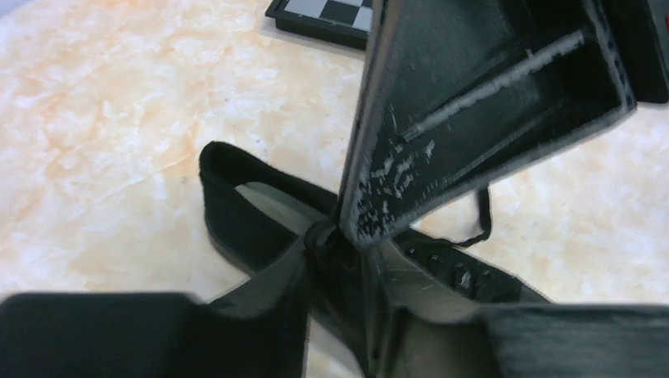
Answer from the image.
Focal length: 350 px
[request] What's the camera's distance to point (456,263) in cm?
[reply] 21.3 cm
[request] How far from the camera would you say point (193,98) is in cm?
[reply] 31.7 cm
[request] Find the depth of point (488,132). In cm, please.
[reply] 9.7 cm
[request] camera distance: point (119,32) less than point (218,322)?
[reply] Nope
